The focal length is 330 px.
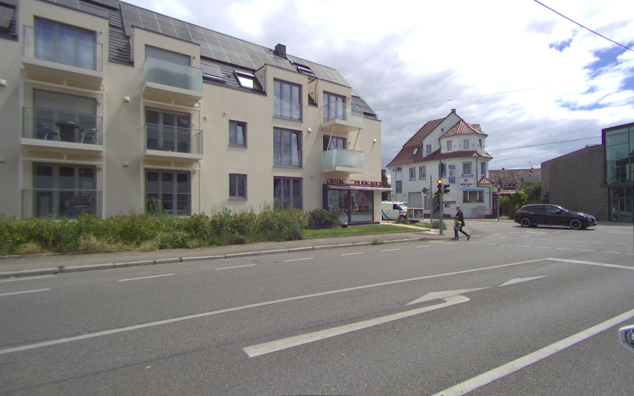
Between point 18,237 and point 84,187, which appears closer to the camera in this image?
point 18,237

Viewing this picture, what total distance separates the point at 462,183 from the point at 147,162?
121 feet

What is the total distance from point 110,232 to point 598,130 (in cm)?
4564

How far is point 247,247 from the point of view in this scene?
11.0 meters

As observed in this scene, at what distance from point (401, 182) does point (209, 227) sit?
129ft

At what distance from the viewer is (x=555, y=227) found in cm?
2188

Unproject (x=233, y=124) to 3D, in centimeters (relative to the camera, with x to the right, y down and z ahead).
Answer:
(-464, -395, 1763)

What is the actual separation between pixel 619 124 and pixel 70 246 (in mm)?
46091

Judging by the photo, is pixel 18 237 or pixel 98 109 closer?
pixel 18 237

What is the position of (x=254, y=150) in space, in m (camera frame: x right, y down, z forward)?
(-3.59, -2.65, 18.05)

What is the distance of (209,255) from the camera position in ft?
32.5

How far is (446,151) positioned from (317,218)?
2954cm

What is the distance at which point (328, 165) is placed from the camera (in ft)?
65.4

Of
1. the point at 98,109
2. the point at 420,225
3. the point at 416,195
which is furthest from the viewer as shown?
the point at 416,195

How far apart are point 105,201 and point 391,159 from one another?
41.1 m

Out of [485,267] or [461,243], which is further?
[461,243]

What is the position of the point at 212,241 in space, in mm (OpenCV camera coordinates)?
(-3939, 1448, 11936)

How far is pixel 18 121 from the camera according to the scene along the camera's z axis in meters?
11.7

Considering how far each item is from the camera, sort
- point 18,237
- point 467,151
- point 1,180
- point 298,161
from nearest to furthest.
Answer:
1. point 18,237
2. point 1,180
3. point 298,161
4. point 467,151

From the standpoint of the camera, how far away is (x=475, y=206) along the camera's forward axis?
39.9m

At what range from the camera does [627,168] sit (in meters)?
32.9

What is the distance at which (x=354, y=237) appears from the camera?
14373 millimetres

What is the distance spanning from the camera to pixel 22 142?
11.3 m
